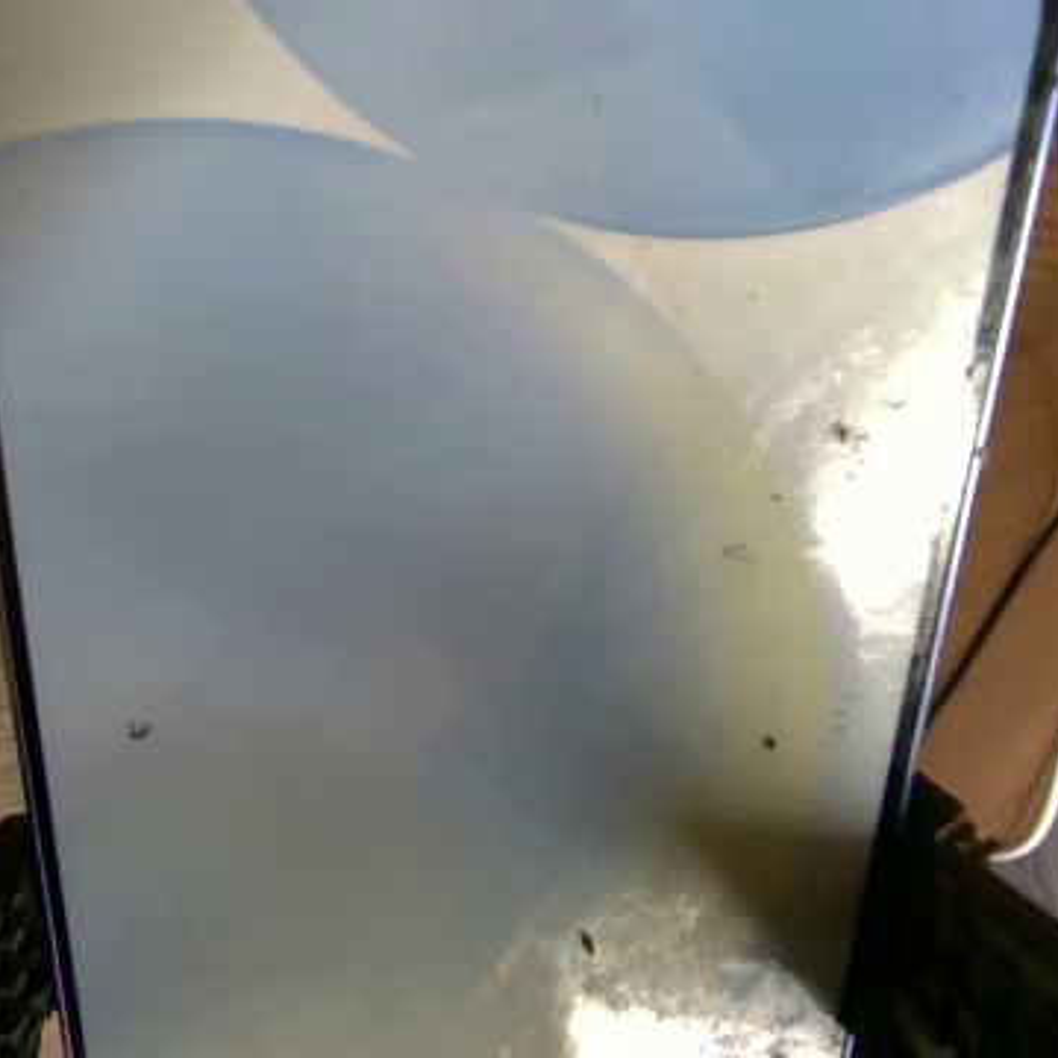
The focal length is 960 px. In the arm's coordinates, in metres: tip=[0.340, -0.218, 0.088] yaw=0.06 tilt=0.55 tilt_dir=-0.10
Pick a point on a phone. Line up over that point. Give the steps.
Phone: at (486, 298)
Going straight down, the gripper lands at: (410, 869)
Offset right in the image: about 0.003 m
Offset up in the image: about 0.058 m
Image right, in the arm's axes = (cos(yaw), sin(yaw)) = (cos(0.06), sin(0.06)) = (0.998, 0.060)
Image up, in the arm's axes = (-sin(yaw), cos(yaw)) = (-0.060, 0.998)
Move = offset right * image right + offset up * image up = 0.003 * (0.998, 0.060) + 0.058 * (-0.060, 0.998) = (0.000, 0.058) m
New position = tip + move = (0.340, -0.218) + (0.000, 0.058) = (0.340, -0.160) m
Length of the move = sqrt(0.000^2 + 0.058^2) = 0.058 m
Lined up already (within 0.02 m)? 0.058 >= 0.02, so no
